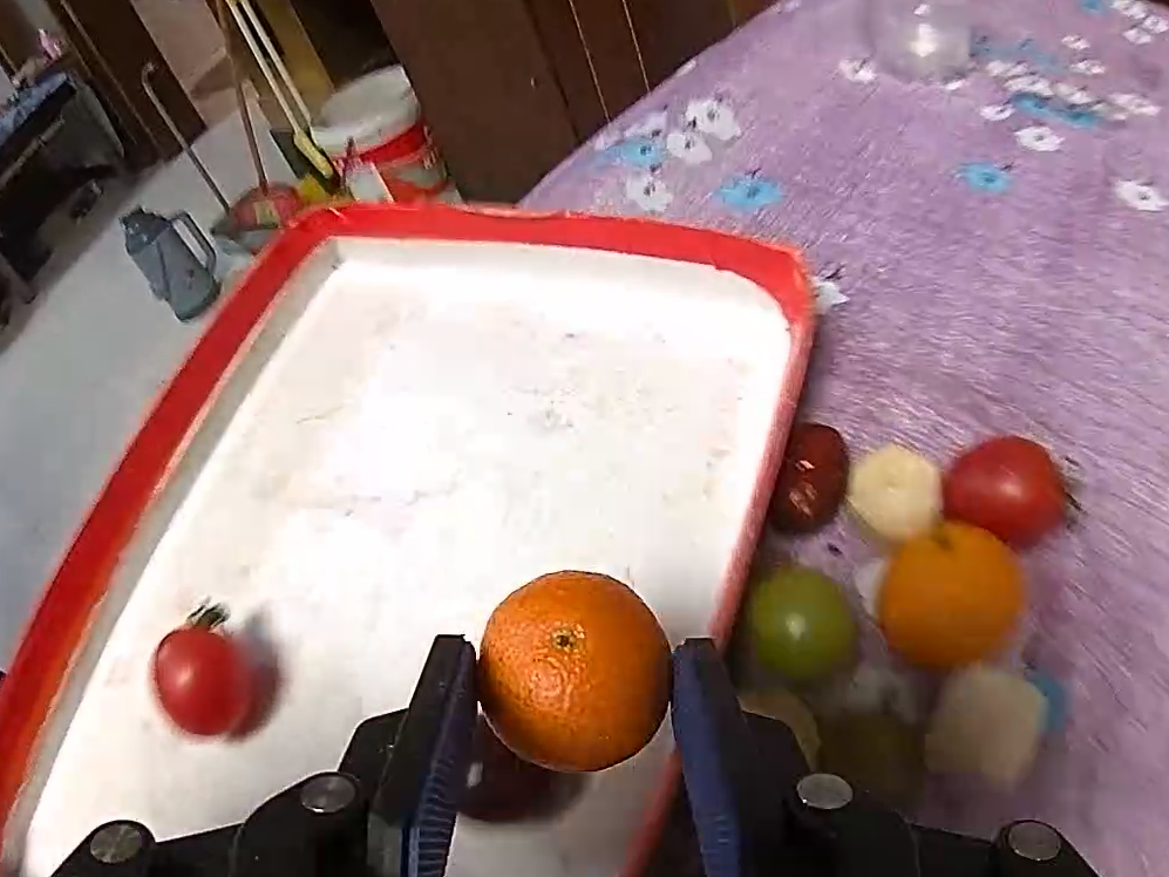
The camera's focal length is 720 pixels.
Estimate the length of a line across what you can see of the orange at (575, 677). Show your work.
True span ≈ 3.5 cm
Opposite edges: (575, 572), (575, 770)
Span in pixels = 770 − 572 = 198 px
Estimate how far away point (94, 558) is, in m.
0.211
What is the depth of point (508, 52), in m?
1.250
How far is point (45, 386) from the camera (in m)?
2.014
